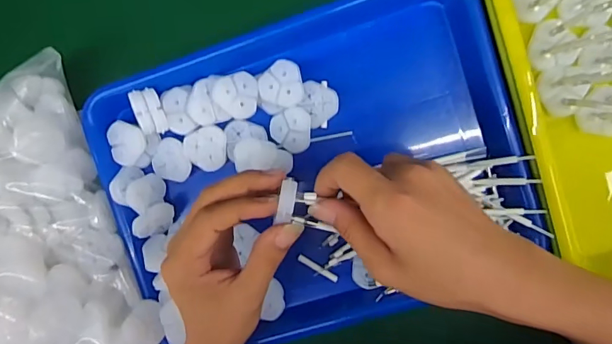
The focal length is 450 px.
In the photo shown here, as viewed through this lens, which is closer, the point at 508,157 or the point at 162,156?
the point at 508,157

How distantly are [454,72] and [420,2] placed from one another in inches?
2.46

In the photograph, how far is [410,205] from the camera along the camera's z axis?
0.245 metres

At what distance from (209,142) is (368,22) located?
0.163 m

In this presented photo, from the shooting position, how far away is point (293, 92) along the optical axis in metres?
0.364

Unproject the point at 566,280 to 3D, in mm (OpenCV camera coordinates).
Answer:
(156, 65, 269)

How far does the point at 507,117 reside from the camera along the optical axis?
1.120ft

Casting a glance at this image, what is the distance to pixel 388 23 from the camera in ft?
1.213

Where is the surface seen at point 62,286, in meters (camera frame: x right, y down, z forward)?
(-0.197, 0.092, 0.364)

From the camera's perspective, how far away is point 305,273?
393 millimetres

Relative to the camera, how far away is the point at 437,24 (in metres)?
0.363

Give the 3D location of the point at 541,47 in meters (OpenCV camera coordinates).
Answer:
(0.177, -0.093, 0.338)

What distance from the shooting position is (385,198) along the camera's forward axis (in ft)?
0.810

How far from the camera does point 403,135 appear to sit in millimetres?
381

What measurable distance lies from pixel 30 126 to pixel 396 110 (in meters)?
0.293

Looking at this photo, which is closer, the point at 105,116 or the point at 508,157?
the point at 508,157

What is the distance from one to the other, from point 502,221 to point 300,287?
0.577 ft

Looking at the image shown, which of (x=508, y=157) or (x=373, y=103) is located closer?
(x=508, y=157)

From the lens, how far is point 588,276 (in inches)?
11.09

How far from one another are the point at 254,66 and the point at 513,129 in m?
0.212

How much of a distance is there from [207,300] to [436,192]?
159 millimetres
